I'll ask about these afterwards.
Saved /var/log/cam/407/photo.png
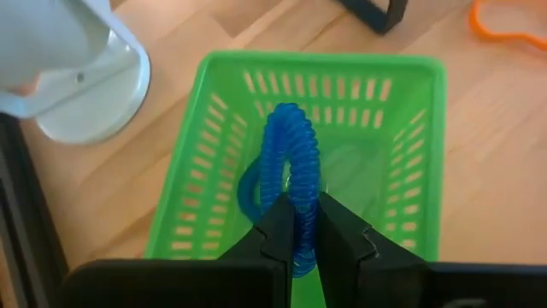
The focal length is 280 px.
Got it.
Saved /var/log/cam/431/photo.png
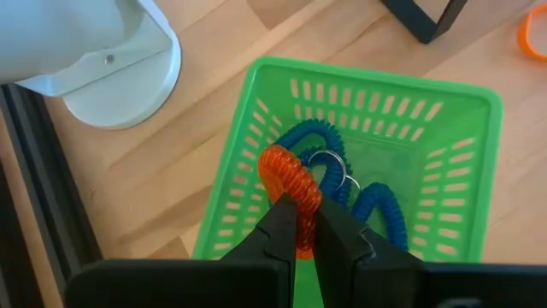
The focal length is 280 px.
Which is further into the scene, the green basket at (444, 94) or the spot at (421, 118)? the spot at (421, 118)
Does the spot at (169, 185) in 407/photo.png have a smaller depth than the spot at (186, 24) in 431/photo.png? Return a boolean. true
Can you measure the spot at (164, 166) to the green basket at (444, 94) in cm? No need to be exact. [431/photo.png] 18 cm
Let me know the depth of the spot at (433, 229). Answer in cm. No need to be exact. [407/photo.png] 10 cm
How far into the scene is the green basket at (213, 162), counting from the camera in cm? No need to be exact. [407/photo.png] 15 cm
